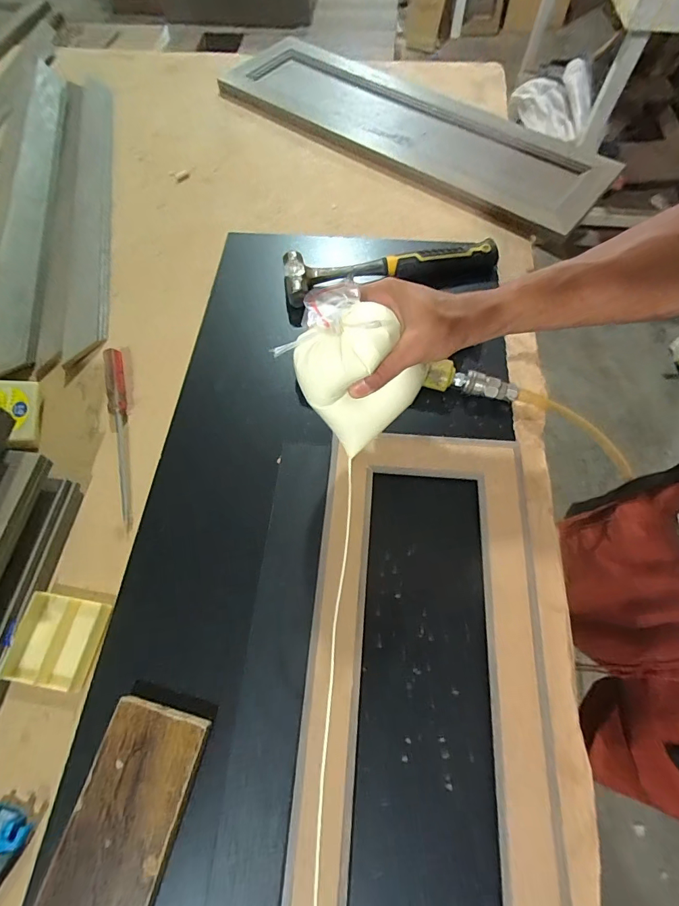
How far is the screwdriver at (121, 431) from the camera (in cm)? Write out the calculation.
Opposite edges: (111, 347), (131, 528)
Physical size parallel to the image plane ≈ 19.9 cm
Apparent size = √((131 - 111)² + (528 - 347)²) = 182 px
Focal length ≈ 400 px
Distance from the camera = focal length · physical size / apparent size = 400 · 19.9 / 182 = 43.7 cm
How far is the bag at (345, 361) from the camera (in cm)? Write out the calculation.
Opposite edges: (308, 296), (398, 417)
Physical size parallel to the image plane ≈ 12.4 cm
Apparent size = √((398 - 308)² + (417 - 296)²) = 151 px
Distance from the camera = focal length · physical size / apparent size = 400 · 12.4 / 151 = 32.8 cm
